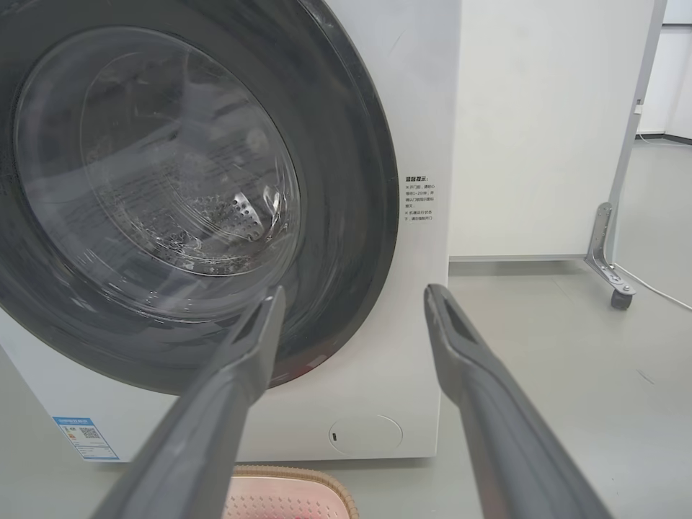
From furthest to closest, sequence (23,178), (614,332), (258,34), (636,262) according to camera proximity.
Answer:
(636,262)
(614,332)
(23,178)
(258,34)

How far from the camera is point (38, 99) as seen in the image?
1.196 feet

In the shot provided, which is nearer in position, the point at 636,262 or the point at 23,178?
the point at 23,178

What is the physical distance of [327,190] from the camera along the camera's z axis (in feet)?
1.19

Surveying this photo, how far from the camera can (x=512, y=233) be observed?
1.01 meters

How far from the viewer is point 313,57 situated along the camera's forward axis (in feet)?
1.01

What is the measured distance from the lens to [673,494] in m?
0.46

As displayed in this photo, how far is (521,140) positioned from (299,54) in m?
0.79

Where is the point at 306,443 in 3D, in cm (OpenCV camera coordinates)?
(-6.1, 28.4, 53.1)

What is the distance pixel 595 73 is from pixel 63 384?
1.23 metres

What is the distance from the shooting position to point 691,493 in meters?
0.46

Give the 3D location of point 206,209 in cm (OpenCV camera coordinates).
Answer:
(-16.5, -5.9, 43.7)

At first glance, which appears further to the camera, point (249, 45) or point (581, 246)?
point (581, 246)

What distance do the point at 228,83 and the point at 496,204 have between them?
826 mm

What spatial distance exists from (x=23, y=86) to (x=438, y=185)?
1.351ft

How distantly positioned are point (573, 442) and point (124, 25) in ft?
2.68

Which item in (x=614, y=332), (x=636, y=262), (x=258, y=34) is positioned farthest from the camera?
(x=636, y=262)

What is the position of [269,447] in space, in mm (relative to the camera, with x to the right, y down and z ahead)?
(-120, 293, 537)

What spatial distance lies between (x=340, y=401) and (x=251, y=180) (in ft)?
1.03

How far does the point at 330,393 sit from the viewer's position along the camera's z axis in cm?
48.6

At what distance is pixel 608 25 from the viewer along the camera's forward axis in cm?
78.8

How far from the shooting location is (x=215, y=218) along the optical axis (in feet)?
1.44

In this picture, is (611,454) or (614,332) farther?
(614,332)
